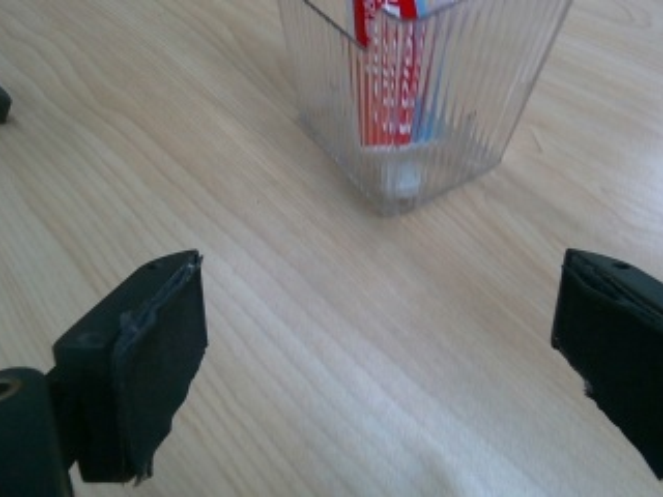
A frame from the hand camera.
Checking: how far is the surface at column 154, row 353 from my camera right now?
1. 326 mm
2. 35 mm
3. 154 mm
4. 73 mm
4
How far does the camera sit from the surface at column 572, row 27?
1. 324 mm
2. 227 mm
1
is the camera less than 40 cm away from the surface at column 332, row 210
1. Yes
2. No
1
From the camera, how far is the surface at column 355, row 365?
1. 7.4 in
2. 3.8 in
1
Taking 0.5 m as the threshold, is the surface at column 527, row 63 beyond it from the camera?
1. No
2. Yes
1
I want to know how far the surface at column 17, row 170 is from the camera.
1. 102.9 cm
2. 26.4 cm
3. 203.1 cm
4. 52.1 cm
2
